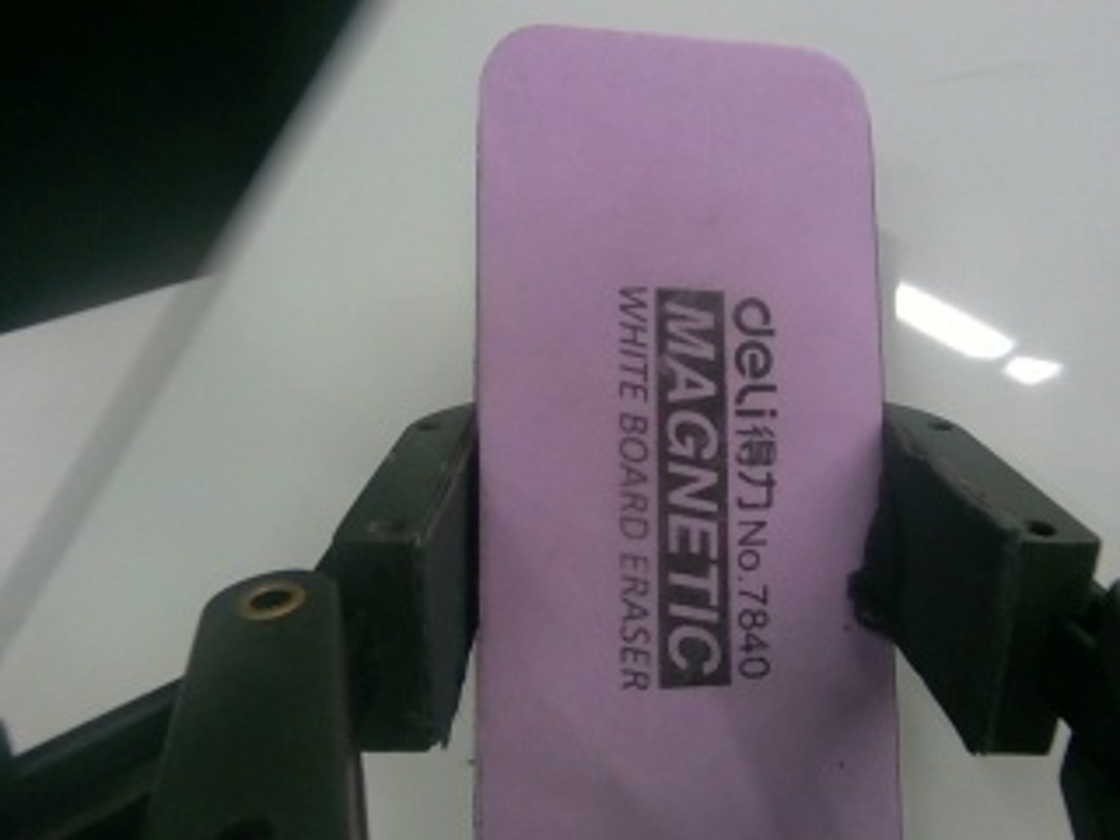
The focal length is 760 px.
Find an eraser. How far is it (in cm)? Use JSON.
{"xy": [687, 715], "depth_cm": 8.6}
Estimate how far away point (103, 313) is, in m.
0.373
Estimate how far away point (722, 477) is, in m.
0.089
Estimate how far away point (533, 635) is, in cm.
8.4
